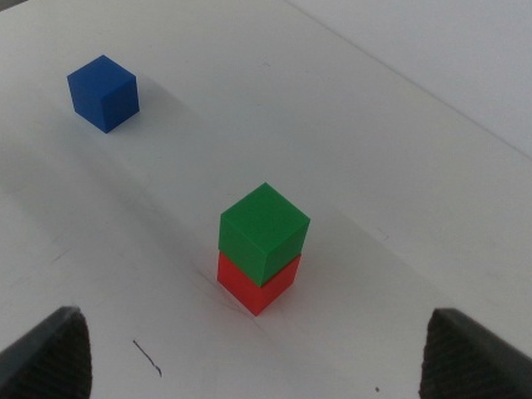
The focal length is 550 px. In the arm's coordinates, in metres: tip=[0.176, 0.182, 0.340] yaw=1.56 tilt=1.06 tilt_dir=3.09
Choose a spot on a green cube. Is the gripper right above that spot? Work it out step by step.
Green cube: at (264, 230)
Going straight down, the gripper lands: below the picture
Error right in the picture ~ 0.033 m
Error up in the picture ~ 0.195 m
Picture right, in the arm's axes = (cos(yaw), sin(yaw)) = (cos(1.56), sin(1.56)) = (0.011, 1.000)
Picture up, in the arm's axes = (-sin(yaw), cos(yaw)) = (-1.000, 0.011)
Move = error right * picture right + error up * picture up = 0.033 * (0.011, 1.000) + 0.195 * (-1.000, 0.011) = (-0.195, 0.035) m
Target = tip + move = (0.176, 0.182) + (-0.195, 0.035) = (-0.019, 0.217) m
Distance to move = sqrt((-0.195)**2 + 0.035**2) = 0.198 m
Lined up (within 0.02 m)? 0.198 >= 0.02, so no
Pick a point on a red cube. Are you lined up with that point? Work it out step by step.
Red cube: at (259, 286)
Going straight down, the gripper lands: below the picture
Error right in the picture ~ 0.035 m
Error up in the picture ~ 0.180 m
Picture right, in the arm's axes = (cos(yaw), sin(yaw)) = (cos(1.56), sin(1.56)) = (0.011, 1.000)
Picture up, in the arm's axes = (-sin(yaw), cos(yaw)) = (-1.000, 0.011)
Move = error right * picture right + error up * picture up = 0.035 * (0.011, 1.000) + 0.180 * (-1.000, 0.011) = (-0.180, 0.037) m
Target = tip + move = (0.176, 0.182) + (-0.180, 0.037) = (-0.004, 0.219) m
Distance to move = sqrt((-0.180)**2 + 0.037**2) = 0.184 m
Lined up (within 0.02 m)? 0.184 >= 0.02, so no
